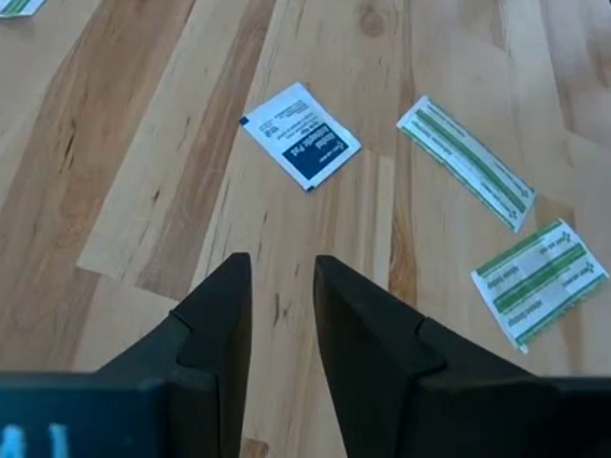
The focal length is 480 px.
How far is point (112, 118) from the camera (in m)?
0.21
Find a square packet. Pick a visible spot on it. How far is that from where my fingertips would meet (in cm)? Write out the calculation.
Where the fingertips would meet: at (291, 280), depth ~ 11.0 cm
Square packet: at (304, 136), depth ~ 24.8 cm
Forward = object depth - fingertip depth = 24.8 - 11.0 = 13.8 cm
Right of the fingertips ~ 1.9 cm
Down from the fingertips ~ -5.1 cm
Straight-line distance = sqrt(forward**2 + right**2 + down**2) = sqrt(13.8**2 + 1.9**2 + (-5.1)**2) = 14.8 cm
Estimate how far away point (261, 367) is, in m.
0.18
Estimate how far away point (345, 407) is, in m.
0.08
